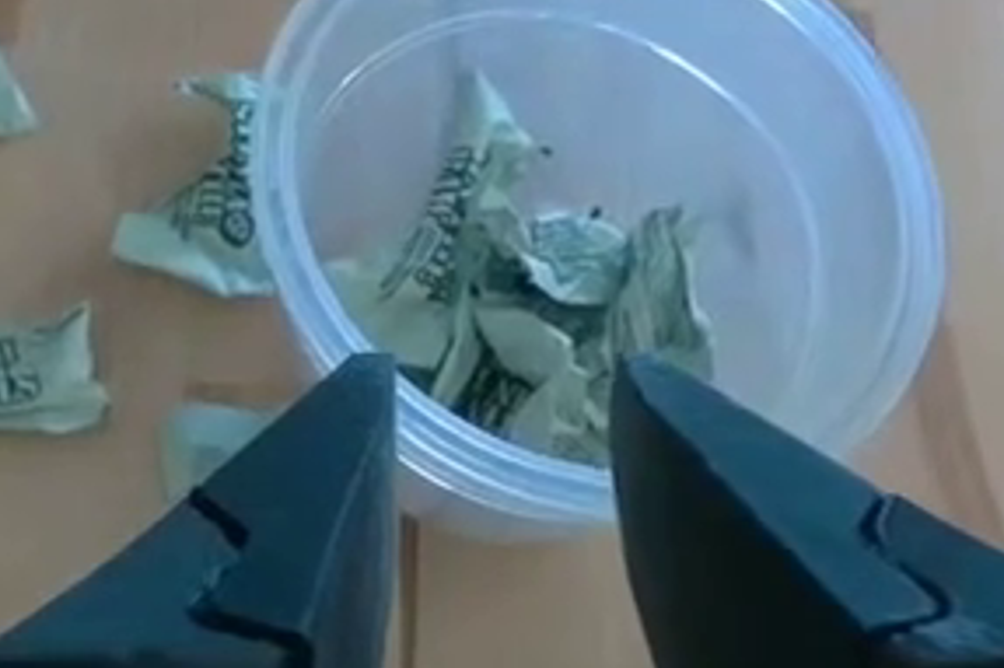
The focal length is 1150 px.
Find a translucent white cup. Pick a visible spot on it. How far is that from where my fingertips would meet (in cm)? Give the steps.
Where the fingertips would meet: pixel (532, 418), depth ≈ 10.9 cm
Translucent white cup: pixel (680, 64), depth ≈ 21.2 cm
Forward = object depth - fingertip depth = 21.2 - 10.9 = 10.3 cm
Right of the fingertips ≈ 3.8 cm
Down from the fingertips ≈ -4.8 cm
Straight-line distance = √(forward² + right² + down²) = √(10.3² + 3.8² + (-4.8)²) = 12.0 cm
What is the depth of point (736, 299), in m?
0.21
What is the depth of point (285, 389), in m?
0.23
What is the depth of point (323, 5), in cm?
17.5
